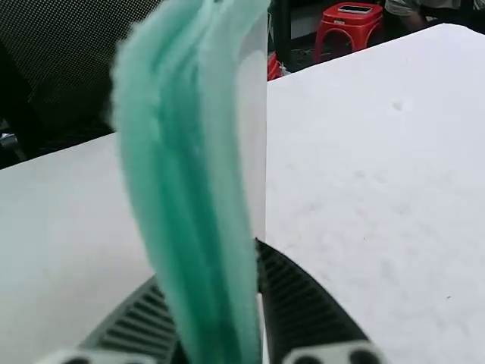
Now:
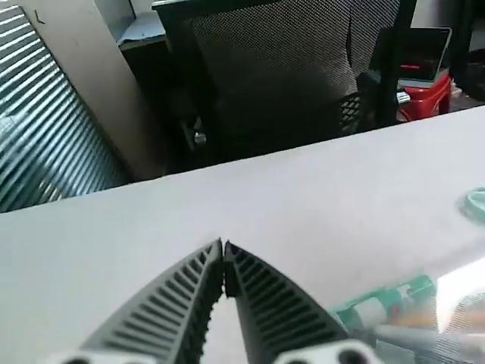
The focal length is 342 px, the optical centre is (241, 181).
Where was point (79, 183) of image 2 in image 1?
out of view
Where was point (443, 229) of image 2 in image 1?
[259, 203]
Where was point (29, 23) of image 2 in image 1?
out of view
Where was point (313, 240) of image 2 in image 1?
[131, 244]
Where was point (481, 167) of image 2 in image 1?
[287, 140]
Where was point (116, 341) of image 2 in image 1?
on the gripper
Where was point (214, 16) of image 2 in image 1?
out of view
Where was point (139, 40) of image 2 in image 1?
out of view
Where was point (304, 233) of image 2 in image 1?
[121, 239]
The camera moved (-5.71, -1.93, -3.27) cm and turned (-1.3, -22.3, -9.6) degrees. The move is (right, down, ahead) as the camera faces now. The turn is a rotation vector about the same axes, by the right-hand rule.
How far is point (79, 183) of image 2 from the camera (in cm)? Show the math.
Match in image 1: out of view, so can't triangulate
Depth ≈ 97.0 cm
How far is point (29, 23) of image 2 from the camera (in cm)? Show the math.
Match in image 1: out of view, so can't triangulate
Depth ≈ 91.2 cm
